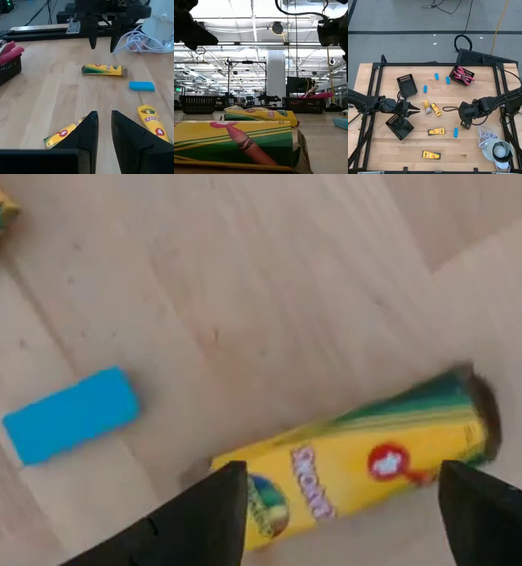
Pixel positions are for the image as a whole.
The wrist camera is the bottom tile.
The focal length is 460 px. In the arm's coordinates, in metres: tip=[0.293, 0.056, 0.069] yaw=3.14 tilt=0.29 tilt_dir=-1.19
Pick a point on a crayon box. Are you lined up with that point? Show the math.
Crayon box: pixel (361, 472)
Spot straight below the gripper: (346, 440)
Error right in the picture ≈ 0.005 m
Error up in the picture ≈ -0.011 m
Picture right, in the arm's axes = (cos(yaw), sin(yaw)) = (cos(3.14), sin(3.14)) = (-1.000, 0.002)
Picture up, in the arm's axes = (-sin(yaw), cos(yaw)) = (-0.002, -1.000)
Move = error right · picture right + error up · picture up = 0.005 · (-1.000, 0.002) + (-0.011) · (-0.002, -1.000) = (-0.005, 0.011) m
Goal = tip + move = (0.293, 0.056) + (-0.005, 0.011) = (0.288, 0.067) m
Length of the move = √((-0.005)² + 0.011²) = 0.012 m
Lined up (within 0.02 m)? 0.012 < 0.02, so yes
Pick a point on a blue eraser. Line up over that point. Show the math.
Blue eraser: pixel (72, 415)
Spot straight below the gripper: (346, 440)
Error right in the picture ≈ -0.106 m
Error up in the picture ≈ 0.007 m
Picture right, in the arm's axes = (cos(yaw), sin(yaw)) = (cos(3.14), sin(3.14)) = (-1.000, 0.002)
Picture up, in the arm's axes = (-sin(yaw), cos(yaw)) = (-0.002, -1.000)
Move = error right · picture right + error up · picture up = -0.106 · (-1.000, 0.002) + 0.007 · (-0.002, -1.000) = (0.106, -0.007) m
Goal = tip + move = (0.293, 0.056) + (0.106, -0.007) = (0.399, 0.049) m
Length of the move = √(0.106² + (-0.007)²) = 0.106 m
Already lined up (within 0.02 m)? 0.106 ≥ 0.02, so no
